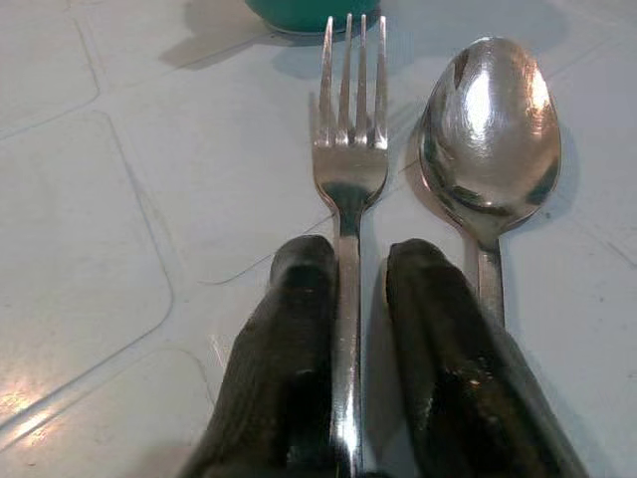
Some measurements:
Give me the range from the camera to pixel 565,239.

11 centimetres from the camera.

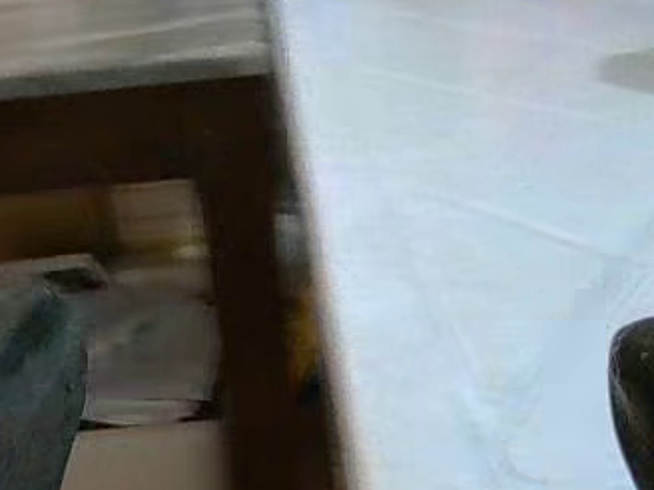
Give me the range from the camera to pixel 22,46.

55 centimetres from the camera.

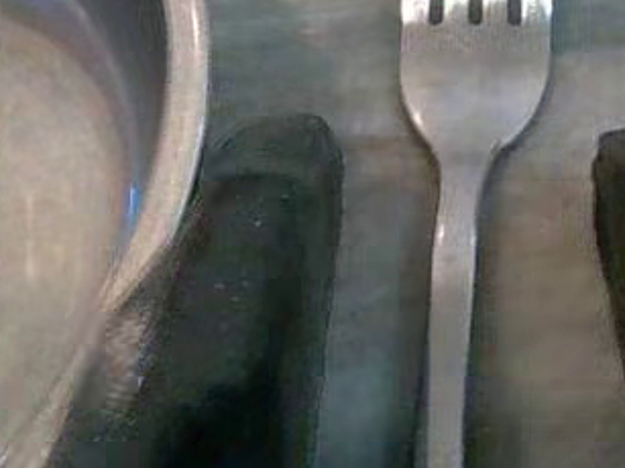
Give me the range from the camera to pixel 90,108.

13 centimetres from the camera.

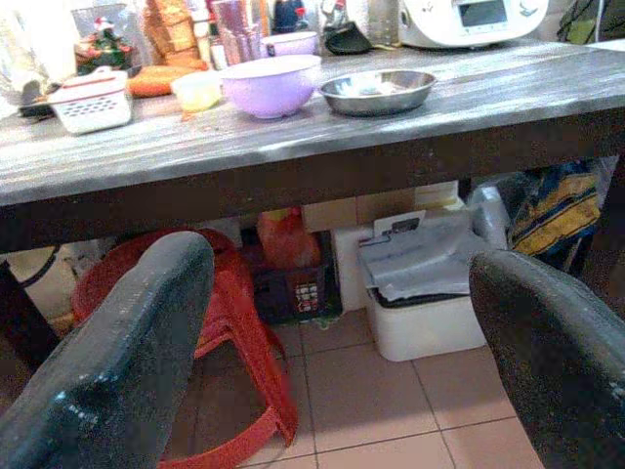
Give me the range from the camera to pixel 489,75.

61 centimetres from the camera.

